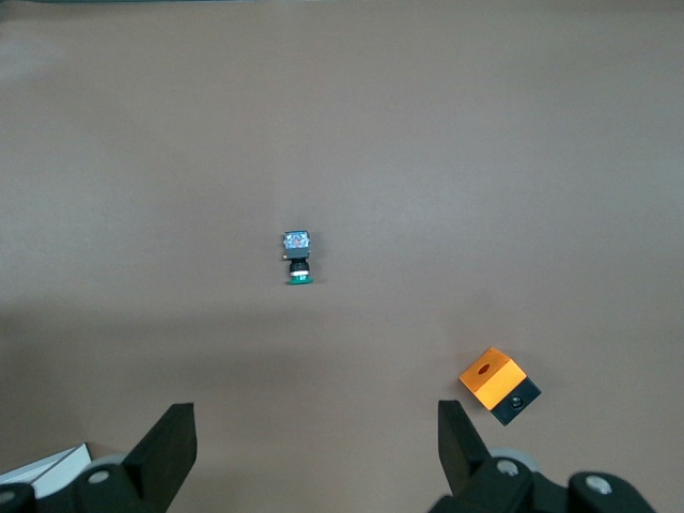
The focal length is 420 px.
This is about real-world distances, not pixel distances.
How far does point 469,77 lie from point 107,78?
55.2cm

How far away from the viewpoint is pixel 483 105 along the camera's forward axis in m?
0.63

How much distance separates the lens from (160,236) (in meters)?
0.63

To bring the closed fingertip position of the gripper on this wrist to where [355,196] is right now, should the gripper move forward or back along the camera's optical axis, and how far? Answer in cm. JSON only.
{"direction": "forward", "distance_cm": 46.8}

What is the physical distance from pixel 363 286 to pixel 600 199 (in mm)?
389

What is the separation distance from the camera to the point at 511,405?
22.55 inches

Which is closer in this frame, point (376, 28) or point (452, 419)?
point (452, 419)

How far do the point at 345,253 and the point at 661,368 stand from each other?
526 mm

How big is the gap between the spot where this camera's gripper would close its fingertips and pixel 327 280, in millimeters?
472

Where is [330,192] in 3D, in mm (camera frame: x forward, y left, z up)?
(631, 21, 99)

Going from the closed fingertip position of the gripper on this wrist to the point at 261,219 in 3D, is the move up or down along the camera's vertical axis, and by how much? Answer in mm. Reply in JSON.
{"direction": "up", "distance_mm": 119}

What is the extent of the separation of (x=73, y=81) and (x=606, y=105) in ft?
2.68

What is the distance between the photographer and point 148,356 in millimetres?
635

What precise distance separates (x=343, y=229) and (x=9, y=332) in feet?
1.77

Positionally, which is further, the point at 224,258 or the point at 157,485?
the point at 224,258

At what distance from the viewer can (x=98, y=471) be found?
107 millimetres

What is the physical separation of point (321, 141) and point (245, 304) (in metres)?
0.27

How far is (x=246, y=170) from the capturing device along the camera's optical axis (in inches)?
24.77

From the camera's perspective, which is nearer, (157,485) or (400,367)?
(157,485)

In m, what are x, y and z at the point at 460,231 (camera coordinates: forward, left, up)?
(0.634, -0.177, 0.041)

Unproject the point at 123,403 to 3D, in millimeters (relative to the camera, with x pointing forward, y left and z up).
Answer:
(637, 343, -226)

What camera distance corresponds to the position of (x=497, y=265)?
2.087ft

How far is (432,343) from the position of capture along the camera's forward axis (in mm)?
639

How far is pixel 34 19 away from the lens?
621 mm

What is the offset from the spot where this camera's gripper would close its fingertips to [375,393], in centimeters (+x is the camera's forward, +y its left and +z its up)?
(47.7, -5.9, -15.1)
